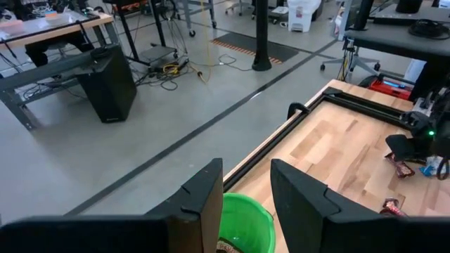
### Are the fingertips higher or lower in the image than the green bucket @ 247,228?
higher

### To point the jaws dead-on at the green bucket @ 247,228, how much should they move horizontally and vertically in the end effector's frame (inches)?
right by 1.3 inches / down by 12.5 inches

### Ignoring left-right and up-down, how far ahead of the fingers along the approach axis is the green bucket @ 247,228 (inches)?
11.6 inches

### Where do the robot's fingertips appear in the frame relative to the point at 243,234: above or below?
above

